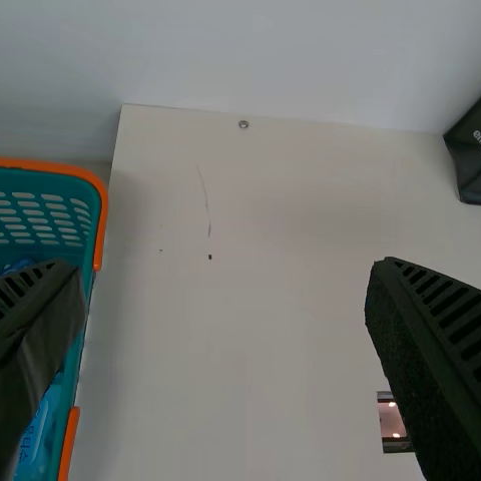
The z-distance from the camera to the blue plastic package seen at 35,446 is 0.42 m.
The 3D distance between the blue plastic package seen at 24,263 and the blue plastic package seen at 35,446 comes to 0.25 m.
